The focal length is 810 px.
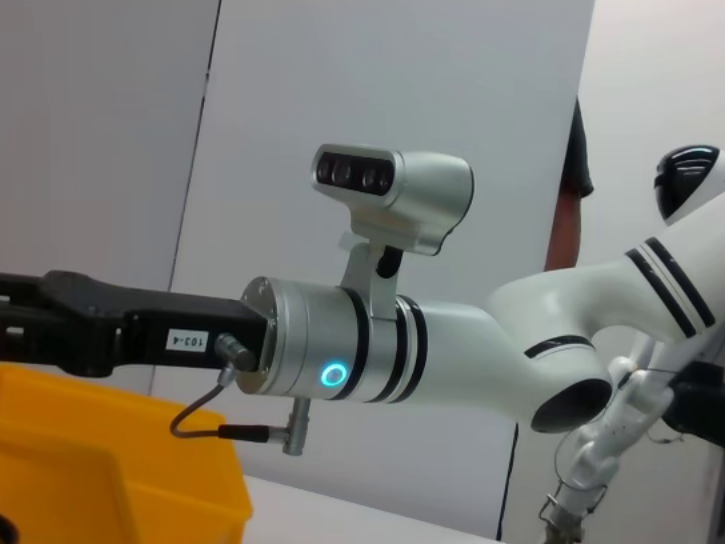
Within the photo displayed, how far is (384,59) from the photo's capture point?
34.89 inches

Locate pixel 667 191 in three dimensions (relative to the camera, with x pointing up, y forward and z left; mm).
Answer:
(201, 2039, -758)

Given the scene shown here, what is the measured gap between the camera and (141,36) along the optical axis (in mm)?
779

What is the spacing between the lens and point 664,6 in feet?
7.894

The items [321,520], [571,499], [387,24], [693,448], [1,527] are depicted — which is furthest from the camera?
[693,448]

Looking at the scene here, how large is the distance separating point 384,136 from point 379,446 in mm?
333

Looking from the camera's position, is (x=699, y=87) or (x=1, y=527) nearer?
(x=1, y=527)

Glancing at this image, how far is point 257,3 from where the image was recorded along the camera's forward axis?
0.916m

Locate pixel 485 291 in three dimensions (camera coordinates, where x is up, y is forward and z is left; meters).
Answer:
(-0.020, 0.854, -0.130)

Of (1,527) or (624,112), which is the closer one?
(1,527)

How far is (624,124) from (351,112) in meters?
1.740

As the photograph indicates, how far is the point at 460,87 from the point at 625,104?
171.6cm

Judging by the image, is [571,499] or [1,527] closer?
[1,527]

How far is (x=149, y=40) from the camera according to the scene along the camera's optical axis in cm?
79.4

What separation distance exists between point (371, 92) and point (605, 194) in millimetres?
1692

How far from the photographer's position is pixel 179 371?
910 mm

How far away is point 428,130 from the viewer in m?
0.873

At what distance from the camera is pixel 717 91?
2.369 meters

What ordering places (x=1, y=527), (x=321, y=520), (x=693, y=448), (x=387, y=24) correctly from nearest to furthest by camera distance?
(x=1, y=527), (x=321, y=520), (x=387, y=24), (x=693, y=448)

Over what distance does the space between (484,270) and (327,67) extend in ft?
0.928

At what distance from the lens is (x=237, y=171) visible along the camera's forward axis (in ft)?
2.978

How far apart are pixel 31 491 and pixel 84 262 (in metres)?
0.326

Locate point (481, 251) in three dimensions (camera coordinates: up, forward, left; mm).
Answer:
(22, 857, -126)
